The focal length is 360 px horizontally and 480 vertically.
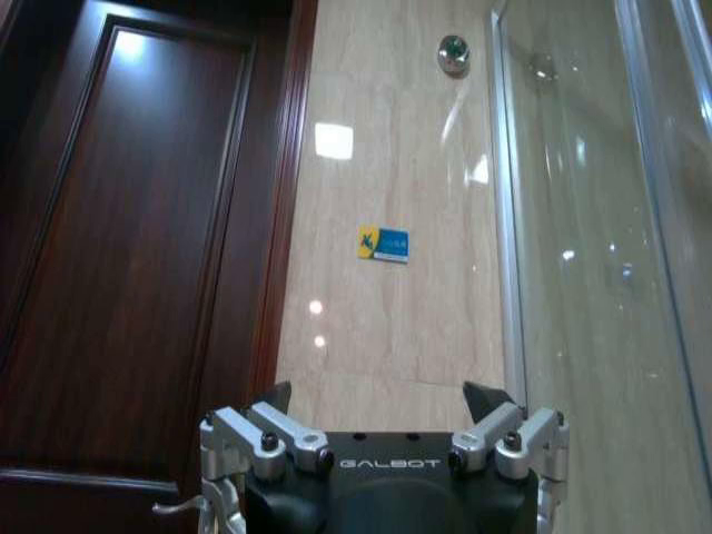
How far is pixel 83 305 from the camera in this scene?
0.84 meters

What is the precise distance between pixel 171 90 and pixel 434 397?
941 millimetres

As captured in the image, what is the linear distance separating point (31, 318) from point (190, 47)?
681 mm

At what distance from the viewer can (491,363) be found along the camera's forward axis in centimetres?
78.3

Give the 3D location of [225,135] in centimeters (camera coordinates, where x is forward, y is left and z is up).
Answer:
(99.7, 37.6, 27.9)

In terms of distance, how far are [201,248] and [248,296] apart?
15.6cm

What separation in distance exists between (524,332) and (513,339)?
3.1cm

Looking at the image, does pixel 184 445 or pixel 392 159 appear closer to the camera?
pixel 184 445

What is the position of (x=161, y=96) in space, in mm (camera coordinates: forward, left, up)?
(1011, 562, 365)

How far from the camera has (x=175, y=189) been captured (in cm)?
93.9

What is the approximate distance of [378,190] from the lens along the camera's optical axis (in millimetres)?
885

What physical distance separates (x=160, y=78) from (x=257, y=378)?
74.9cm

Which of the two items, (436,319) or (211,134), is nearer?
(436,319)

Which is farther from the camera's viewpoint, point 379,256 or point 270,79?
point 270,79

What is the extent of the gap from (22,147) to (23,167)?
4.4cm

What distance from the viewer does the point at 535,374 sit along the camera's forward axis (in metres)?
0.75

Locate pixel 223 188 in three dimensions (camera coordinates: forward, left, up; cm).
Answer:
(95.2, 36.5, 16.0)

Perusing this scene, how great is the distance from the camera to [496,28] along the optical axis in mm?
1025

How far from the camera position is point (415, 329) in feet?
2.60

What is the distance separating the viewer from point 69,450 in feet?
2.46

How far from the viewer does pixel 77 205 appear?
90.1 cm
